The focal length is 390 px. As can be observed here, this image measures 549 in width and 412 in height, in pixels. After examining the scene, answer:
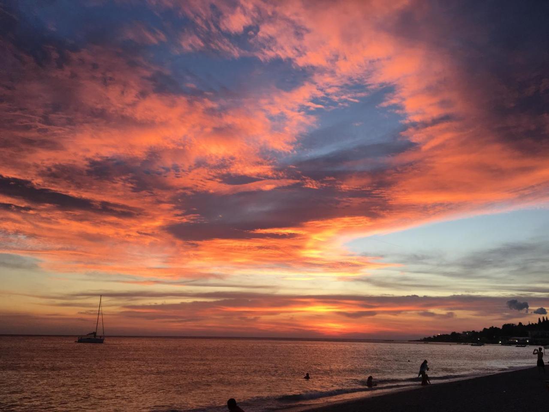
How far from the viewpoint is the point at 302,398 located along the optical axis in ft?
126

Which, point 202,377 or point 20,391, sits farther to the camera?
point 202,377

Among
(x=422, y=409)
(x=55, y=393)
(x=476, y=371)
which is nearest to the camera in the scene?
(x=422, y=409)

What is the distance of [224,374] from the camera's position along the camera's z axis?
65.8 meters

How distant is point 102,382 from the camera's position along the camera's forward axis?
177ft

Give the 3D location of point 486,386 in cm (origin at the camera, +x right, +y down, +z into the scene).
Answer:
(1846, 1577, 3381)

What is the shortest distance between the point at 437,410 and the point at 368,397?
39.7 feet

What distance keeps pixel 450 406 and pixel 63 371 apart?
7080 centimetres

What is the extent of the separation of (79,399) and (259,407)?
19763 mm

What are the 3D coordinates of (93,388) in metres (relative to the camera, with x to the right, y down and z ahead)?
(-22.45, 22.61, 48.03)

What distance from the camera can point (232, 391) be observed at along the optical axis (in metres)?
44.4

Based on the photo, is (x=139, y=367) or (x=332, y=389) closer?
(x=332, y=389)

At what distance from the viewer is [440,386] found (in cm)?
3584

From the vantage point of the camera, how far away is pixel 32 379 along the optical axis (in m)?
57.6

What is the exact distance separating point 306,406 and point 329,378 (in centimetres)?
2867

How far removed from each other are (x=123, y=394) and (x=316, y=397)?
846 inches

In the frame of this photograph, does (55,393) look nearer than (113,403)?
No

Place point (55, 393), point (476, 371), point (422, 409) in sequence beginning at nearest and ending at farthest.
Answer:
point (422, 409) → point (55, 393) → point (476, 371)

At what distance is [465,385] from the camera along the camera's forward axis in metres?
35.7

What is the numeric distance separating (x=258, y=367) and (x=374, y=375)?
81.5 ft

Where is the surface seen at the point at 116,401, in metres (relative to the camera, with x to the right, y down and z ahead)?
(-15.57, 19.20, 38.09)

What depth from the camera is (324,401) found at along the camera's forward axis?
36.2m

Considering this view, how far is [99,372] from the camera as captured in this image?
68000mm
